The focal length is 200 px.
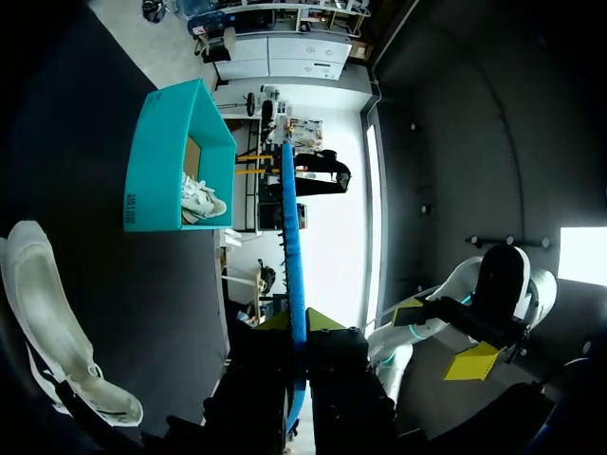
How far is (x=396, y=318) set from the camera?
0.17 meters

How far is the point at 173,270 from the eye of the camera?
461 millimetres

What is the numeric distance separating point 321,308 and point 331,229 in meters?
1.35

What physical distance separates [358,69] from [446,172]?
2.31 m

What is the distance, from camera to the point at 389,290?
9.886 feet

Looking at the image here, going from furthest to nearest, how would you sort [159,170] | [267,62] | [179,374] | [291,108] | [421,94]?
[291,108] → [421,94] → [267,62] → [179,374] → [159,170]

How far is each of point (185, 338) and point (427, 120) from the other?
3.70 m

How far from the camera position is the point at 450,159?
208.5cm

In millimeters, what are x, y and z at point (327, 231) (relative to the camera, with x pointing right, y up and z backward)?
(421, 12, -3219)

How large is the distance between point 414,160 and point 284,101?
8.200 ft

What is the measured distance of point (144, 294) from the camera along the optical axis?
1.046 ft

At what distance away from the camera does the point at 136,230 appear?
27.9 centimetres

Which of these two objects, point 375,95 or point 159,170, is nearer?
point 159,170

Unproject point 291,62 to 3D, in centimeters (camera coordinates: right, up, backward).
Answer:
(-14.0, 240.4, -206.4)

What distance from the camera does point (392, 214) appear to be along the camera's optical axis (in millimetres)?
2987

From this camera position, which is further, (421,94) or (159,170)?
(421,94)

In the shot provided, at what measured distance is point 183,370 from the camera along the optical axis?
408 millimetres

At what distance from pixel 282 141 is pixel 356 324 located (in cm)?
346.7

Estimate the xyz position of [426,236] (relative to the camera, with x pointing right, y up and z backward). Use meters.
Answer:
(2.008, -0.065, -2.784)

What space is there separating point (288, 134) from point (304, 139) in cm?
29.6

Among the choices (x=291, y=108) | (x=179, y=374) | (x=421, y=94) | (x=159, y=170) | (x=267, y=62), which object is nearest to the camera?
(x=159, y=170)

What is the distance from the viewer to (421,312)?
6.85 inches
